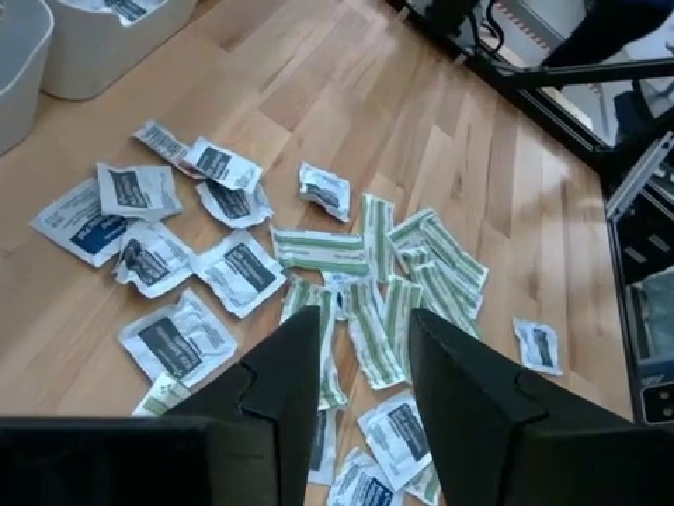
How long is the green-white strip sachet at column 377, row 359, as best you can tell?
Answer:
About 3.2 inches
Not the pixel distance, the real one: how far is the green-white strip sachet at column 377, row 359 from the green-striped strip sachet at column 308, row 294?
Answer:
About 2.8 inches
